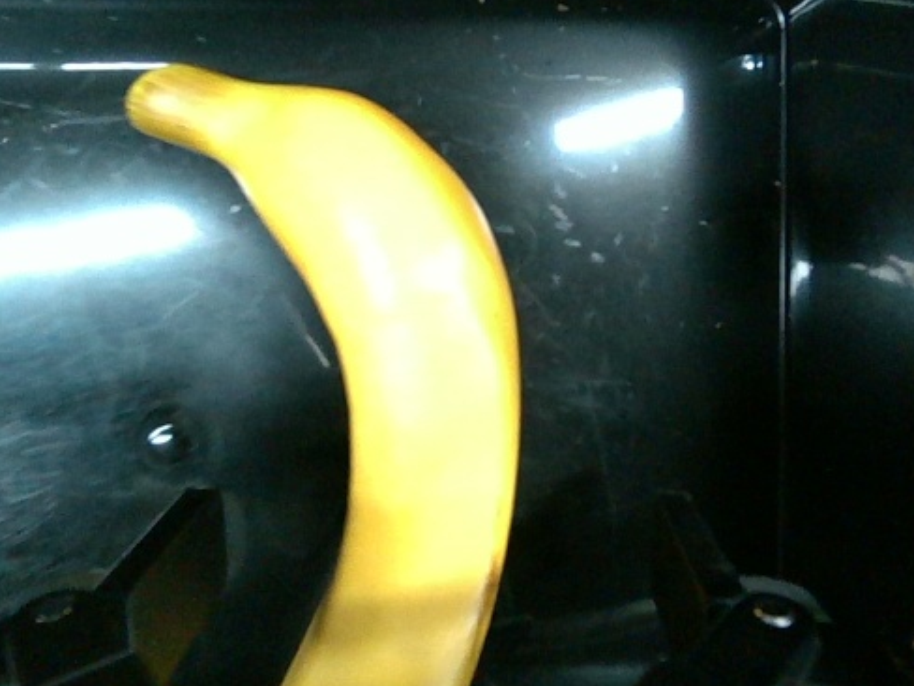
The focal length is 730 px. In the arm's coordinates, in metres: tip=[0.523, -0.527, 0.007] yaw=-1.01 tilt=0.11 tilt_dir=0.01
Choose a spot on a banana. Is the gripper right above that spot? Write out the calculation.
Banana: at (384, 231)
Spot straight below the gripper: (438, 537)
Gap right in the picture ≈ -0.008 m
Gap up in the picture ≈ 0.069 m
Picture right, in the arm's axes = (cos(yaw), sin(yaw)) = (cos(-1.01), sin(-1.01)) = (0.532, -0.847)
Picture up, in the arm's axes = (-sin(yaw), cos(yaw)) = (0.847, 0.532)
Move = gap right × picture right + gap up × picture up = -0.008 × (0.532, -0.847) + 0.069 × (0.847, 0.532) = (0.054, 0.043) m
New position = tip + move = (0.523, -0.527) + (0.054, 0.043) = (0.577, -0.484) m
Distance to move = √(0.054² + 0.043²) = 0.069 m
Lined up (within 0.02 m)? 0.069 ≥ 0.02, so no
